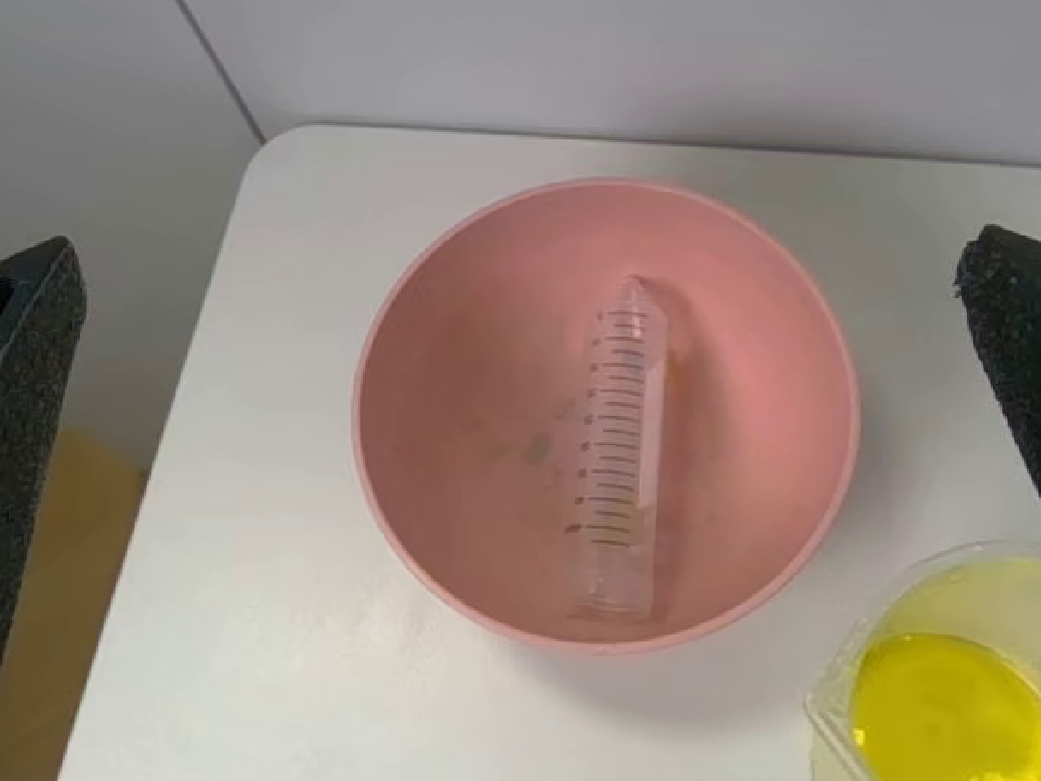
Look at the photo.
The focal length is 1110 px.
> width check, the pink bowl vs 100 millimetres: is it wider
yes
